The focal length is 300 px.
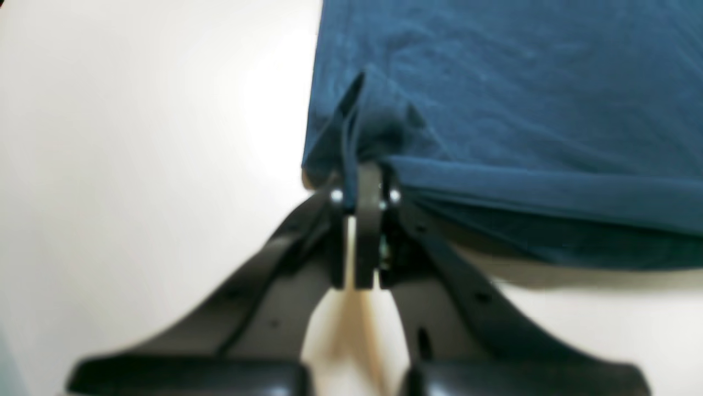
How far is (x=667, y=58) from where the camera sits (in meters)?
0.200

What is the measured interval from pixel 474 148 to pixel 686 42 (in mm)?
179

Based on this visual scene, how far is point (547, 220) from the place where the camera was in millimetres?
162

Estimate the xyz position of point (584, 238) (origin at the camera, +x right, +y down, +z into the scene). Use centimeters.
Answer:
(12.3, 2.1, 16.1)

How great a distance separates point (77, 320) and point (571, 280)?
0.844 feet

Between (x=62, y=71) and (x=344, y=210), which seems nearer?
(x=344, y=210)

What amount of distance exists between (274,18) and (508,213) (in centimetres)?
19.0

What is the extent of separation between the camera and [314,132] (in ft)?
0.579

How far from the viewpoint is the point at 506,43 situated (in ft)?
0.660

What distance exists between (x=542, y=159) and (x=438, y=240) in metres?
0.143

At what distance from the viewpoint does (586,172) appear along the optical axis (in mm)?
178

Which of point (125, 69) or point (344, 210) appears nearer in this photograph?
point (344, 210)

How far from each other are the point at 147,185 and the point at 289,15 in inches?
5.47

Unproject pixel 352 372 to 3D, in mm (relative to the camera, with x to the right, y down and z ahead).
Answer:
(-3, 83, 145)

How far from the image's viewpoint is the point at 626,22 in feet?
0.681

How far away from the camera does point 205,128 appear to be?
0.176 m

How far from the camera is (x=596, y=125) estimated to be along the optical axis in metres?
0.189

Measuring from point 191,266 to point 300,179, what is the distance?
7.3 centimetres

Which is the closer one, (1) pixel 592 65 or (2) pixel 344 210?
(2) pixel 344 210

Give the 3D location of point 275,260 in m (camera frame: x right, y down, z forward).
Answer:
(-0.019, 0.014, 0.070)

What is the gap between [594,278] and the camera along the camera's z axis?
160 mm
